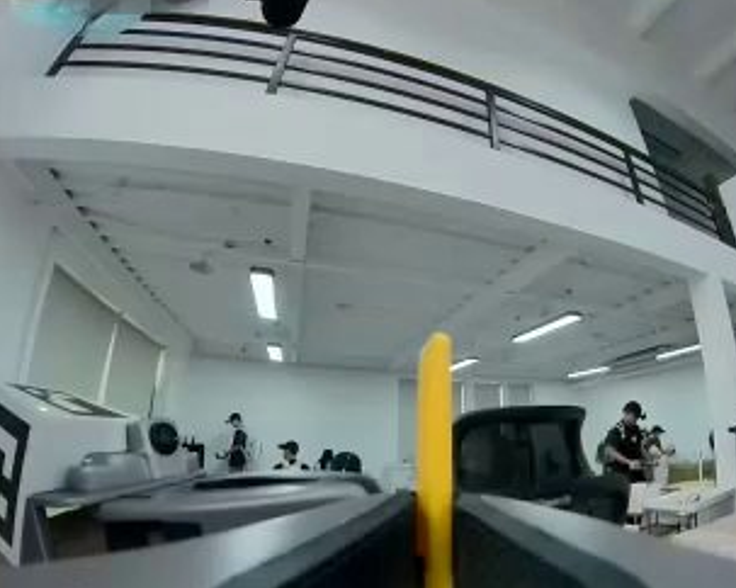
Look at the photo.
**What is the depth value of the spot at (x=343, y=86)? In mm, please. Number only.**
2270

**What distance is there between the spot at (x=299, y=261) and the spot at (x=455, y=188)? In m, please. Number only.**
1.446

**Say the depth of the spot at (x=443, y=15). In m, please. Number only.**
2.837

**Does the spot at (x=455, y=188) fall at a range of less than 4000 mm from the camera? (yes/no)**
yes

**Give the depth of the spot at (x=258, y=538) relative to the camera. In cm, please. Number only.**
7.1

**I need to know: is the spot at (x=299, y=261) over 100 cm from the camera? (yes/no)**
yes

